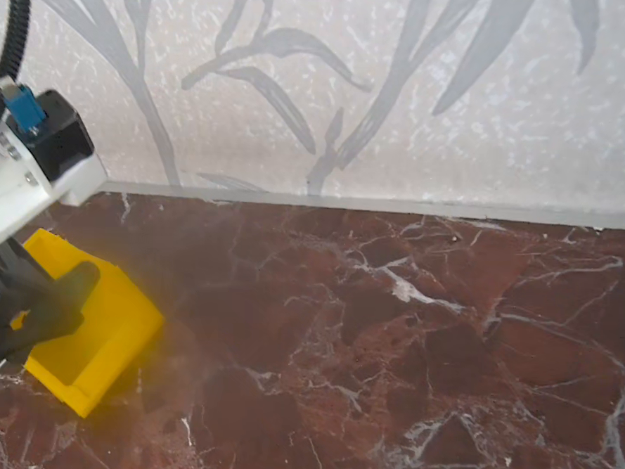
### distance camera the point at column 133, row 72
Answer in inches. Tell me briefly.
Approximately 22.3 inches.

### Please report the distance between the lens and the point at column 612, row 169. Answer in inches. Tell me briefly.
Close to 20.7 inches.

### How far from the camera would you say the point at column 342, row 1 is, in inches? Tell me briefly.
18.6 inches or so.

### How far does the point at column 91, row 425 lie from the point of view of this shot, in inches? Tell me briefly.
Approximately 16.5 inches.

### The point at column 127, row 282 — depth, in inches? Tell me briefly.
Roughly 17.5 inches from the viewpoint.

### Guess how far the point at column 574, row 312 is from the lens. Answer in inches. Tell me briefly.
Roughly 18.0 inches.

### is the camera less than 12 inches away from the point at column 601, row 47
no

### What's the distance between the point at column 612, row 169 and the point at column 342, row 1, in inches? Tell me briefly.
They're about 11.8 inches apart.

